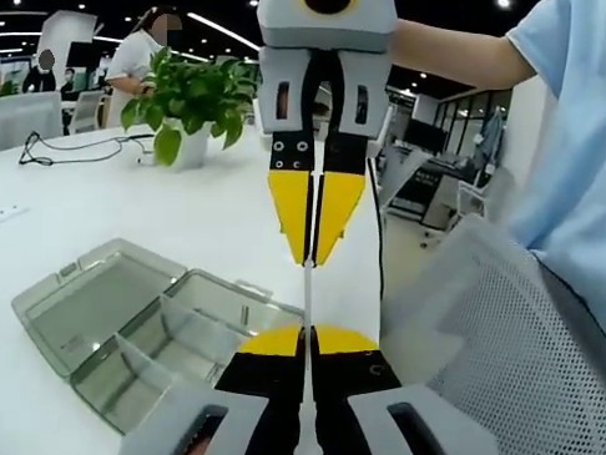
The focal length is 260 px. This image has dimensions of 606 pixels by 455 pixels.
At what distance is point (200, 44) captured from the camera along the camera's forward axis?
4.18 meters

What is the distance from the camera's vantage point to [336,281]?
0.35 metres

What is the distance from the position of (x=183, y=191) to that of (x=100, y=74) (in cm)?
493.7

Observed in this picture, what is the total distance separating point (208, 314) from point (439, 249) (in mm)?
265

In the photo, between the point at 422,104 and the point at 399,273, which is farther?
the point at 422,104

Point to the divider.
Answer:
(308, 287)

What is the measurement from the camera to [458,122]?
4365mm

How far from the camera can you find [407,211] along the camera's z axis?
3.20 metres

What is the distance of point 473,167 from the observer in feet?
8.29

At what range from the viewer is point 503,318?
17.3cm

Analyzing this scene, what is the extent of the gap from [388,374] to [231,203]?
1.529 ft

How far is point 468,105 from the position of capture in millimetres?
4173

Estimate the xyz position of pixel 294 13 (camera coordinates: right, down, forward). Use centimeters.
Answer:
(-0.5, -10.9, 10.2)

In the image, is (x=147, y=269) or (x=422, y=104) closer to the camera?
(x=147, y=269)

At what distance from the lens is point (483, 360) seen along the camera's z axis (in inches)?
6.77

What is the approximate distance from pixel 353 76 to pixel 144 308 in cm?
21.6

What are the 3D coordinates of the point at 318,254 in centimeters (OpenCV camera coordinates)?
(0.7, 1.3, 12.5)

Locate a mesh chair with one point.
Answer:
(486,337)

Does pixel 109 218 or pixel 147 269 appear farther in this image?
pixel 109 218
